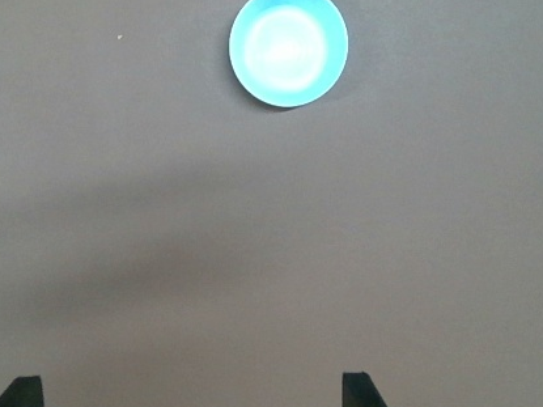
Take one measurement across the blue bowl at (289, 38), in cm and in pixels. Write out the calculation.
Real size ≈ 12.1 cm
Edge pixels: (229, 45), (347, 45)
Size in pixels = 347 - 229 = 118 px
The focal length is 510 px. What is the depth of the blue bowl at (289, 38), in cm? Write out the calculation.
Depth = focal length * real size / size in pixels = 510 * 12.1 / 118 = 52.3 cm
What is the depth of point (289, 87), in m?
0.548
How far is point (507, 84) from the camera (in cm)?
54.5
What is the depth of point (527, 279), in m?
0.581
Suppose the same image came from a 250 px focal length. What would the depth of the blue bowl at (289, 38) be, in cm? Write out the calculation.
Depth = focal length * real size / size in pixels = 250 * 12.1 / 118 = 25.6 cm
